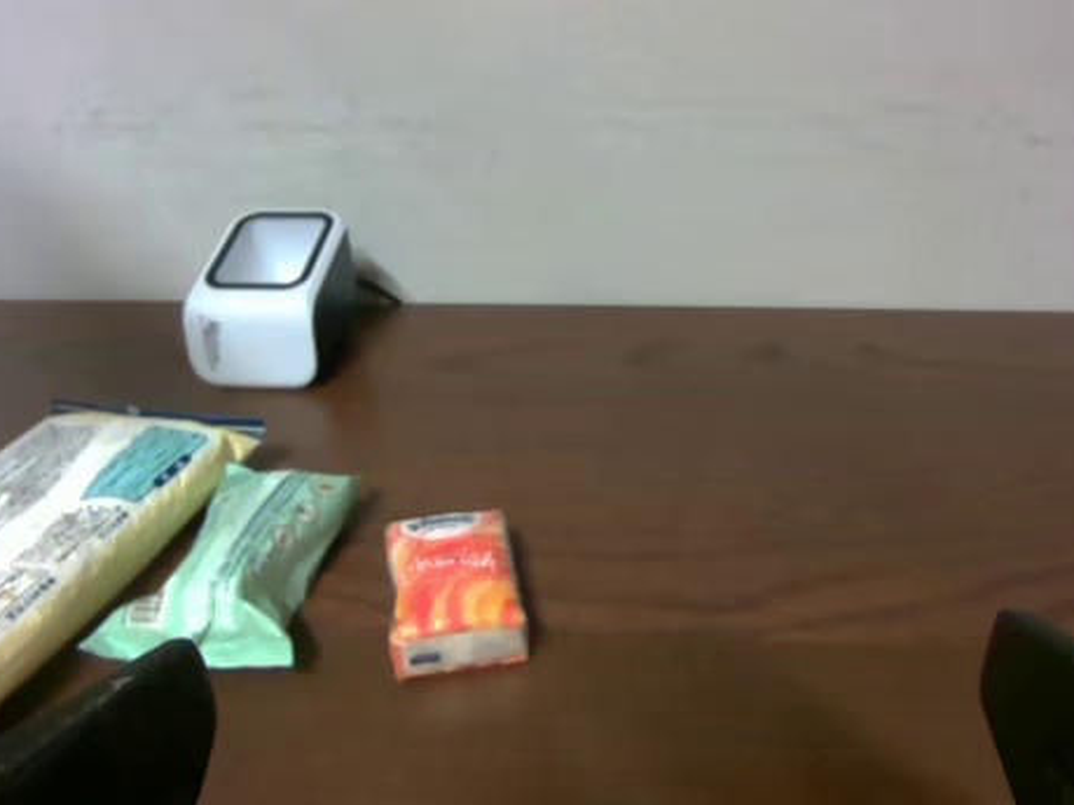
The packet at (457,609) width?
approximately 0.047 metres
